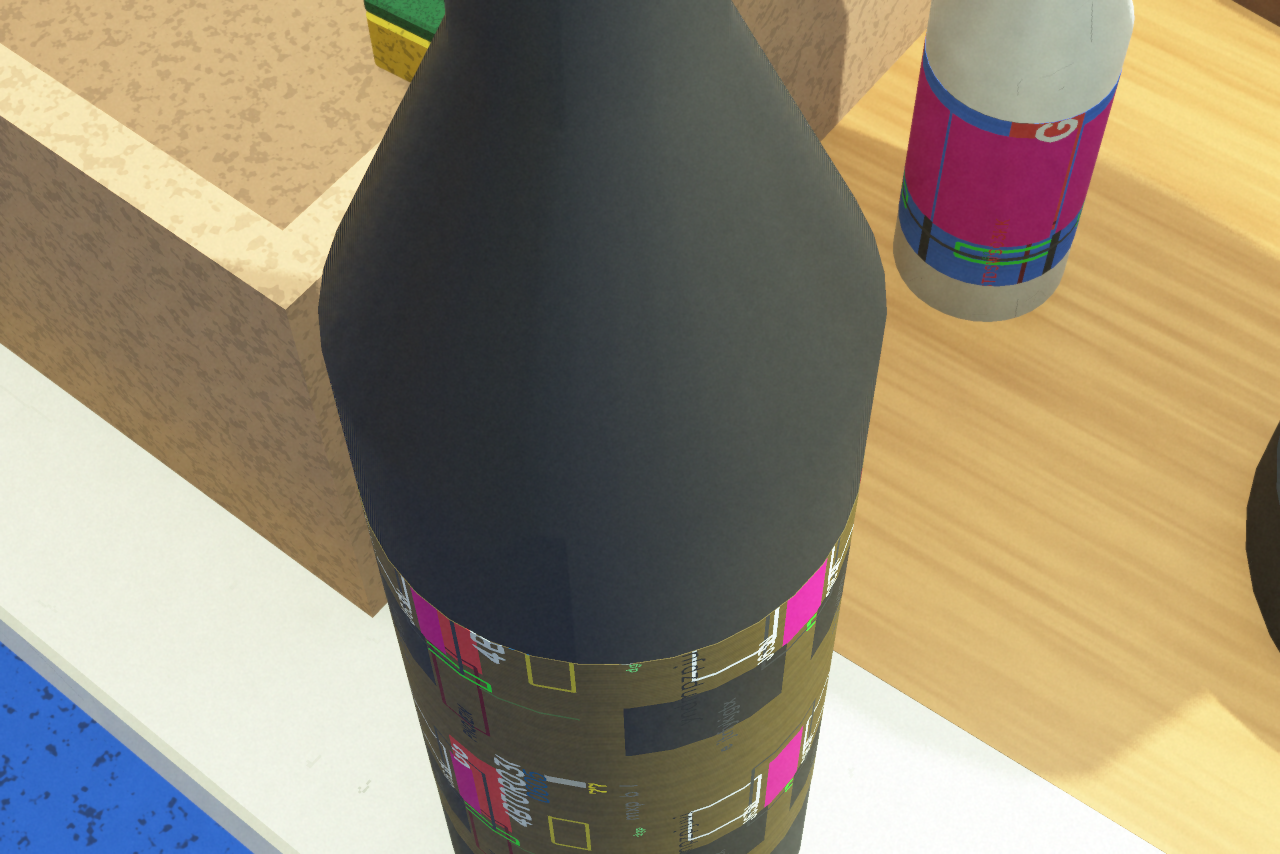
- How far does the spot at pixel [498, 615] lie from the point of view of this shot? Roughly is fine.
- 11in.
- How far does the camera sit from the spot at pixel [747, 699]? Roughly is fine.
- 12in.
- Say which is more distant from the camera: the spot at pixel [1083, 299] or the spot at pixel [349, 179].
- The spot at pixel [1083, 299].
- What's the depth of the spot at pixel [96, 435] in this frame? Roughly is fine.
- 19in.
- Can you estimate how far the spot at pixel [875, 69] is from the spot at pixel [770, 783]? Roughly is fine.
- 10in.
